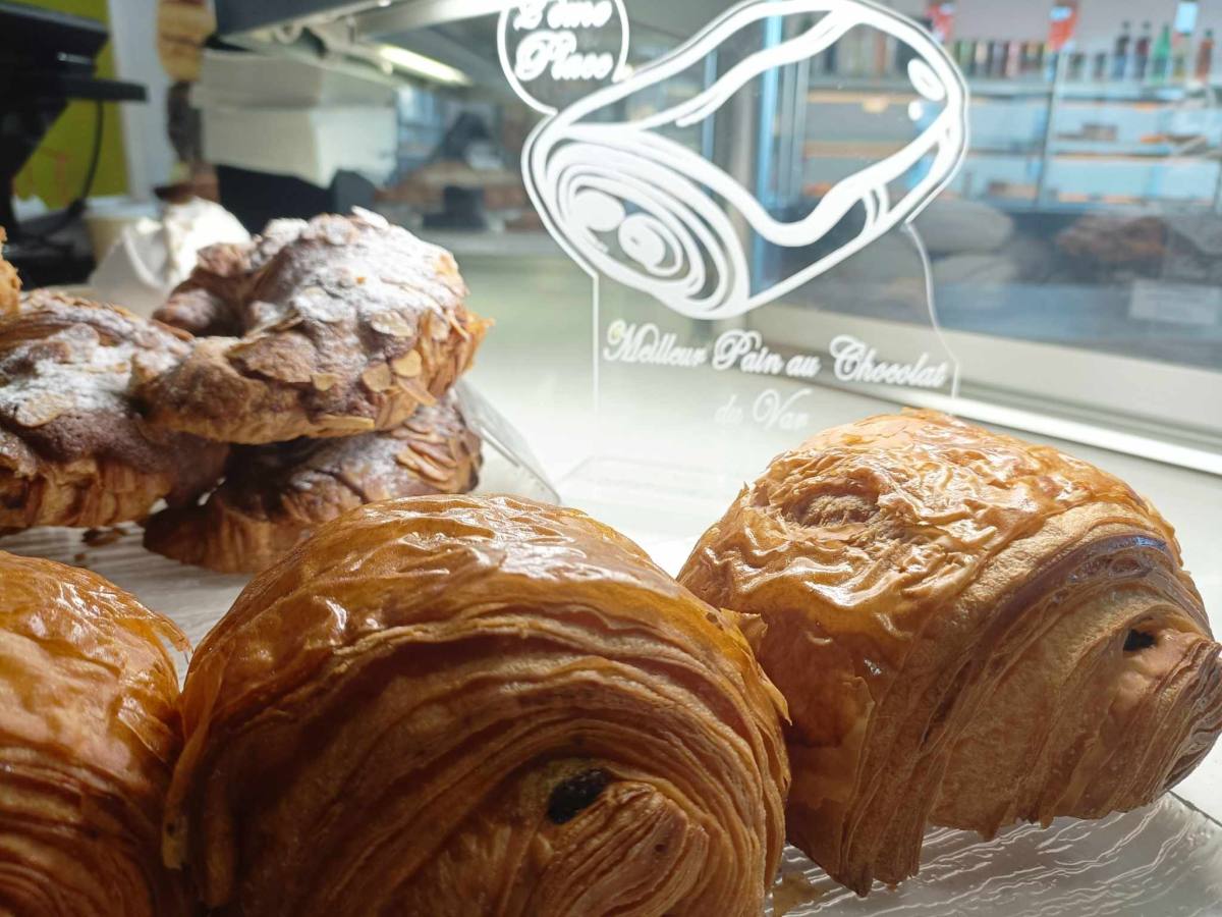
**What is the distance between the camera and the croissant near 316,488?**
It's about 51.7cm away.

